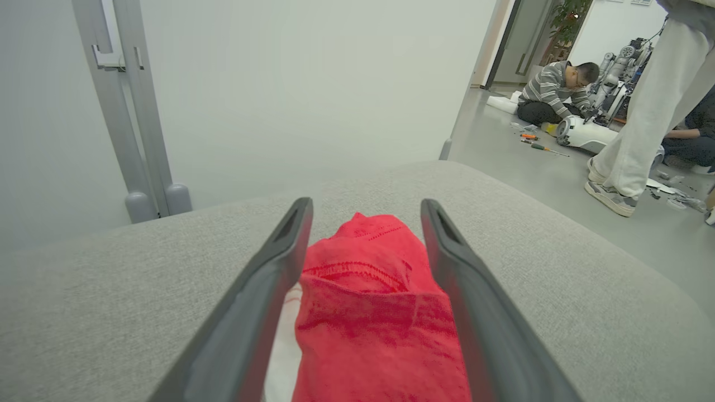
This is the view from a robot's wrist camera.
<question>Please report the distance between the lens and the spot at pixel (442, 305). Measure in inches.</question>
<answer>4.8 inches</answer>
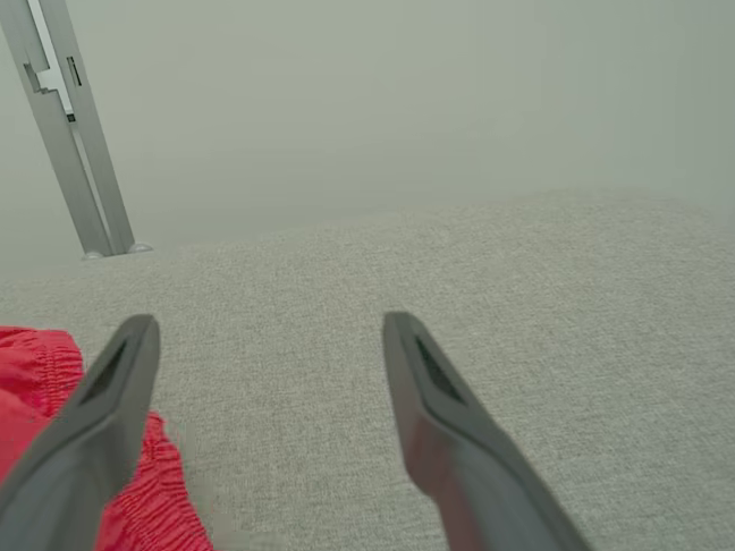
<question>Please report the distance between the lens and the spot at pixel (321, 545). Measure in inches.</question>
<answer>8.5 inches</answer>
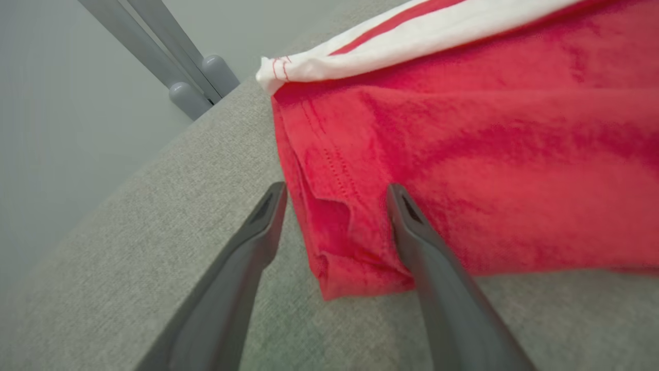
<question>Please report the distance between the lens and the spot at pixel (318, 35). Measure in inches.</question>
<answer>7.6 inches</answer>
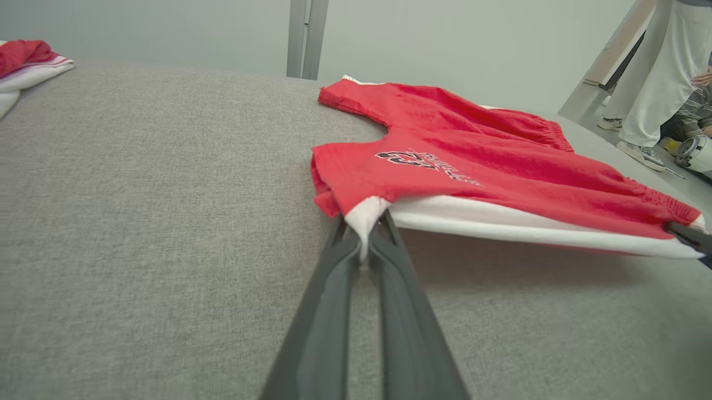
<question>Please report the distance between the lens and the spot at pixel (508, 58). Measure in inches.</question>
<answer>31.0 inches</answer>
